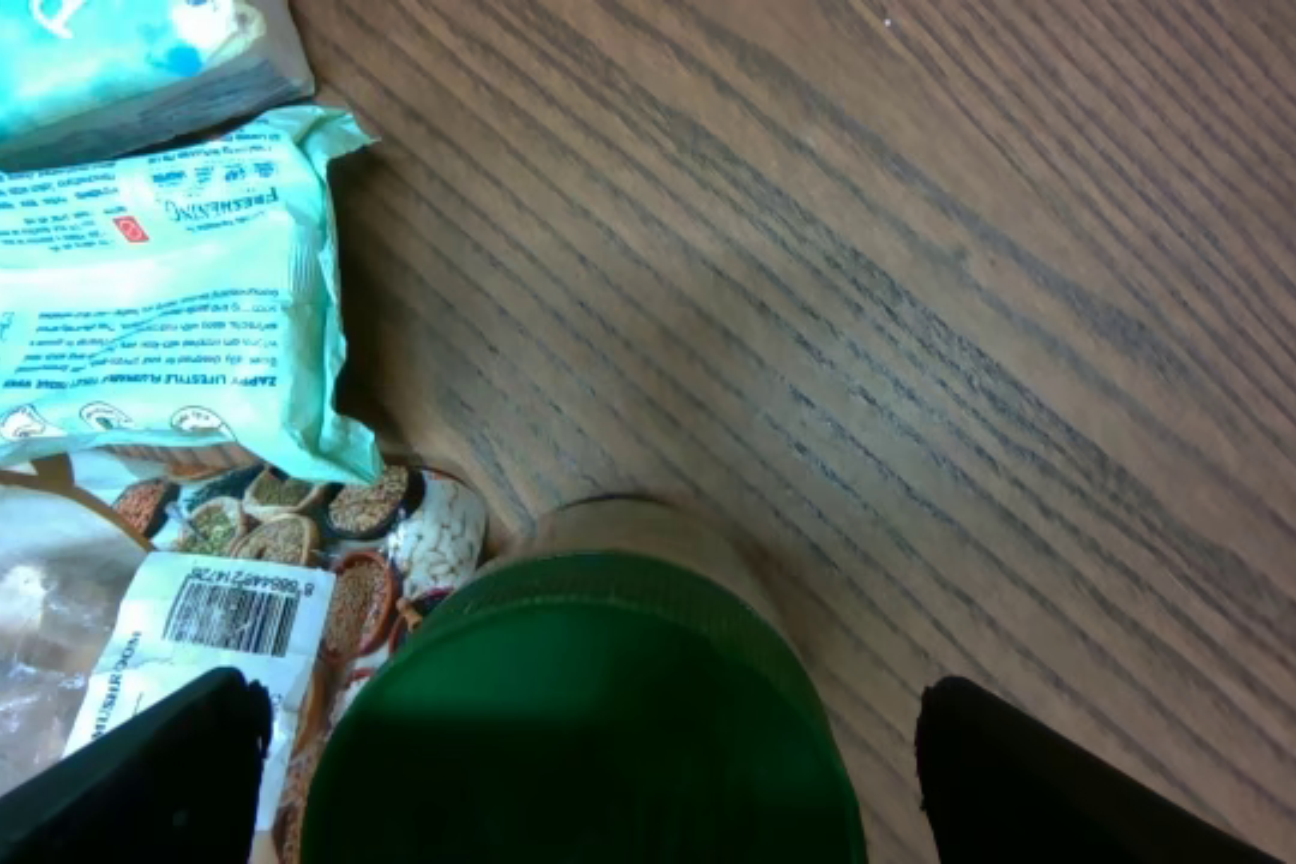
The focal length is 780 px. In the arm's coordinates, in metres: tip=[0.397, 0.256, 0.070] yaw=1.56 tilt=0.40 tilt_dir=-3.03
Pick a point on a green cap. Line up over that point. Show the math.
Green cap: at (584, 723)
Going straight down, the gripper lands at: (606, 714)
Offset right in the image ≈ -0.002 m
Offset up in the image ≈ 0.001 m
Image right, in the arm's axes = (cos(yaw), sin(yaw)) = (cos(1.56), sin(1.56)) = (0.011, 1.000)
Image up, in the arm's axes = (-sin(yaw), cos(yaw)) = (-1.000, 0.011)
Move = offset right × image right + offset up × image up = -0.002 × (0.011, 1.000) + 0.001 × (-1.000, 0.011) = (-0.001, -0.002) m
New position = tip + move = (0.397, 0.256) + (-0.001, -0.002) = (0.396, 0.254) m
Distance to move = √((-0.001)² + (-0.002)²) = 0.002 m
Lined up already (within 0.02 m)? 0.002 < 0.02, so yes
